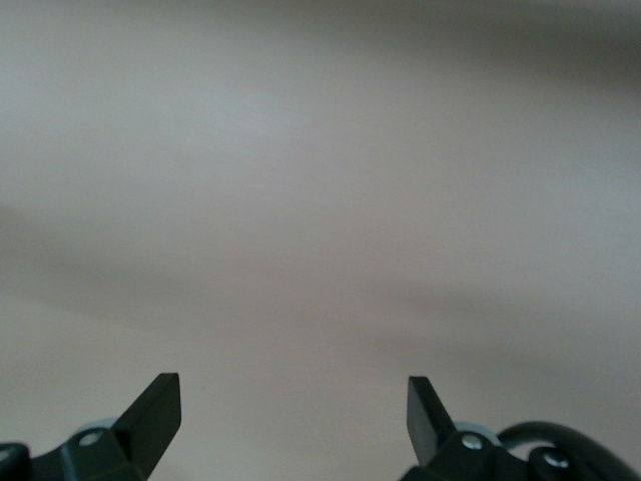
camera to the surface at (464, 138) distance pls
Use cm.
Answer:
51.9
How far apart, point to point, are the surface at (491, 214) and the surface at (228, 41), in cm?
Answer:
44.0
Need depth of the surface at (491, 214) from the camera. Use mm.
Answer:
523
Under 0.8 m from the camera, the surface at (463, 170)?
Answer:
yep
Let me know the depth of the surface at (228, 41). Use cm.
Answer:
54.8
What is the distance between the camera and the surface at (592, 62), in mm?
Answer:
493
